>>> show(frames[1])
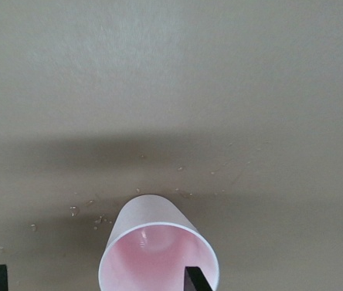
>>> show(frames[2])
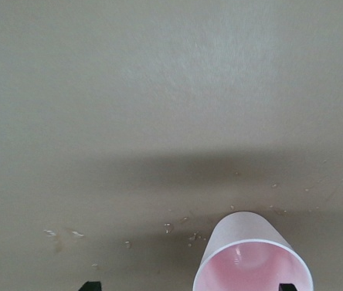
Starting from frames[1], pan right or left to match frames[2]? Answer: left
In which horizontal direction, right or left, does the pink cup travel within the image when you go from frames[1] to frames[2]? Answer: right
